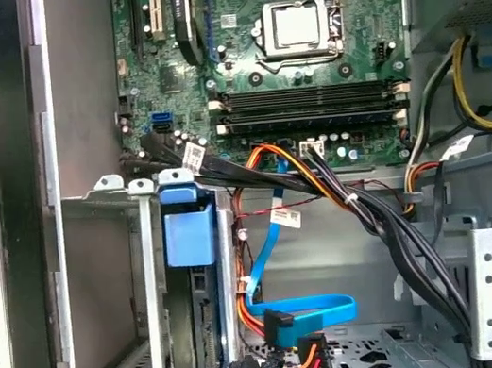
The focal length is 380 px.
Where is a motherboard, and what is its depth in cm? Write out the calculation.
Location: (230, 75)
Endpoints: (118, 83), (407, 83)
Size in the image = 407 − 118 = 289 px
Real size ≈ 23.8 cm
Depth = focal length × real size / size in the image = 380 × 23.8 / 289 = 31.3 cm
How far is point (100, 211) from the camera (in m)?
0.276
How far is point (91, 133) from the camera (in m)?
0.270
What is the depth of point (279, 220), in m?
0.275
